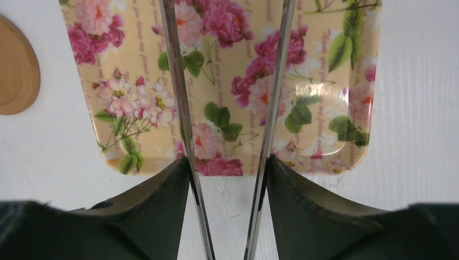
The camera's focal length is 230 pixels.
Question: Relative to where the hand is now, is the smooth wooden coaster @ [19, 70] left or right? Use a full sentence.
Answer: To center on the smooth wooden coaster, the arm must translate left.

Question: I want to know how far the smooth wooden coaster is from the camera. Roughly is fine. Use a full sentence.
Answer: From where the picture was taken, the smooth wooden coaster is about 20 cm away.

